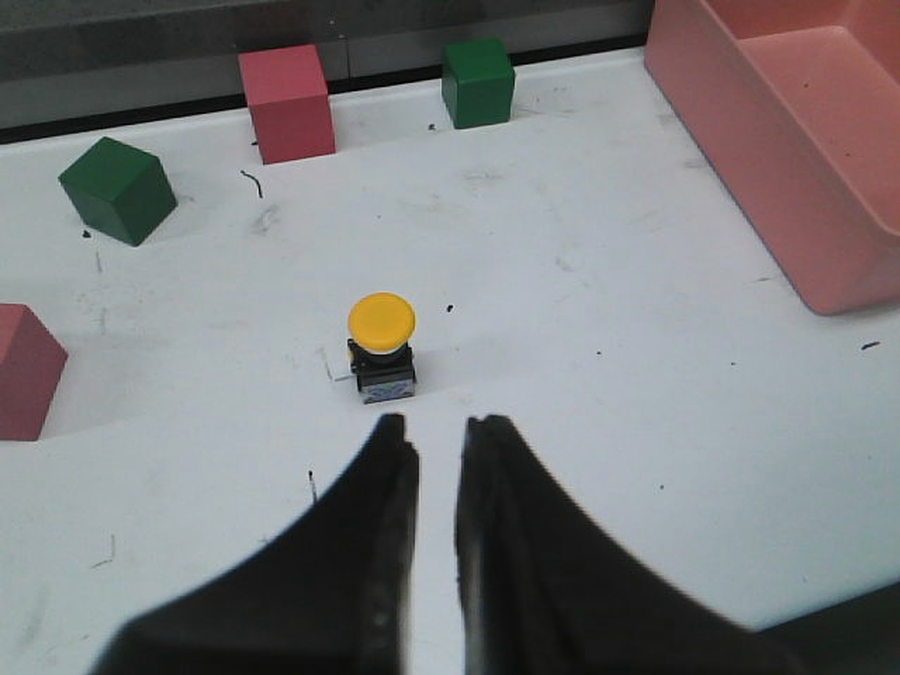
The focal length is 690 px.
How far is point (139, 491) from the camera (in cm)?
39.9
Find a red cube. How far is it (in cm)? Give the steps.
Pixel: (286, 87)
Edges: (278, 50), (297, 158)
Span in the image = √((297 − 278)² + (158 − 50)²) = 110 px
True span ≈ 8.1 cm
Distance from the camera = focal length × true span ÷ span in the image = 690 × 8.1 ÷ 110 = 50.8 cm
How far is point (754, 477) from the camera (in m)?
0.420
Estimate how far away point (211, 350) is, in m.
0.455
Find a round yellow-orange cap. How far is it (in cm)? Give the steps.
Pixel: (383, 317)
Edges: (349, 323), (414, 323)
Span in the image = 414 − 349 = 65 px
True span ≈ 3.6 cm
Distance from the camera = focal length × true span ÷ span in the image = 690 × 3.6 ÷ 65 = 38.2 cm
